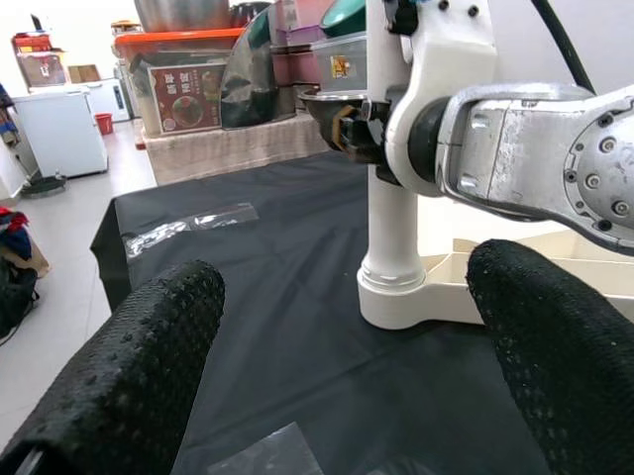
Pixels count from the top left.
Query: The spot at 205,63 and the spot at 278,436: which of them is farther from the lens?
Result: The spot at 205,63
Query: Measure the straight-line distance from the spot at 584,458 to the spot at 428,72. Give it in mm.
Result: Approximately 177 mm
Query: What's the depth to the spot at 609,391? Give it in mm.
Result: Approximately 60 mm
